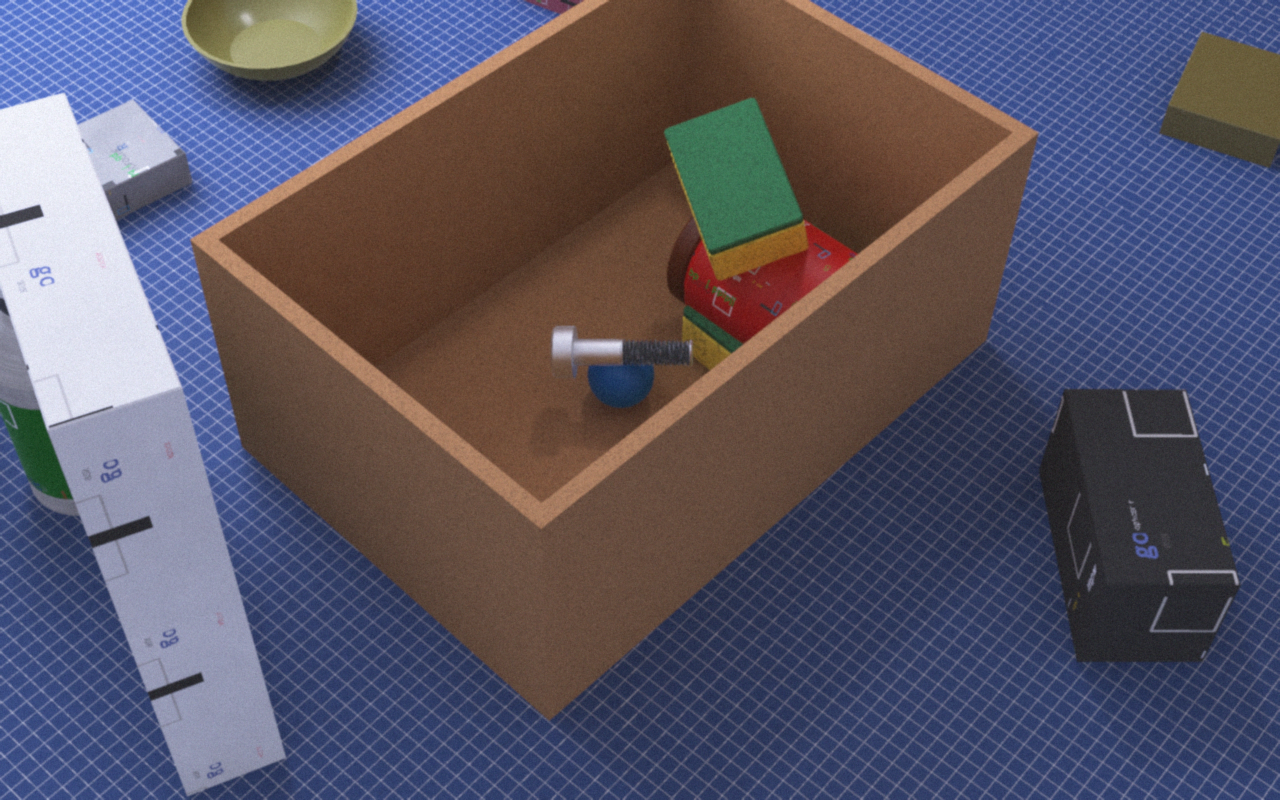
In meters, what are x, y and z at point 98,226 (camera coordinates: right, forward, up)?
(-0.226, 0.723, 0.072)

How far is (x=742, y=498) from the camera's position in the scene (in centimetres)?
93.3

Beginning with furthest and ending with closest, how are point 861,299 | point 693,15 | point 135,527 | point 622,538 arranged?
1. point 693,15
2. point 861,299
3. point 622,538
4. point 135,527

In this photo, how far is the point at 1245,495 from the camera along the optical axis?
1.01 m

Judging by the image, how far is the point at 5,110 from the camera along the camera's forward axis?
2.523 feet

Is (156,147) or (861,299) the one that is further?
(156,147)

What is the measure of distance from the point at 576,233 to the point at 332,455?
0.29m

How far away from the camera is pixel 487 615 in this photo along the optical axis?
0.89m

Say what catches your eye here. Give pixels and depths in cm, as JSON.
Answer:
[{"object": "sponge", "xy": [737, 189], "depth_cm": 98.2}]

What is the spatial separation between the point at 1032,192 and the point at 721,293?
281mm

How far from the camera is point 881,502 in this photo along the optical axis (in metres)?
1.00

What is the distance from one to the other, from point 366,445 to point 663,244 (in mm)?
325

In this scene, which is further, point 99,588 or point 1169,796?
point 99,588

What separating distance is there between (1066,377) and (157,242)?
586mm

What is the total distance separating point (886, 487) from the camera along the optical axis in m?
1.01

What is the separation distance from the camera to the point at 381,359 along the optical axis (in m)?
1.06

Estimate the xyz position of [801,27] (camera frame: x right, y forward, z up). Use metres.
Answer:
(0.096, 1.033, 0.222)

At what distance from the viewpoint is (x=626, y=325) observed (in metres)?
1.08
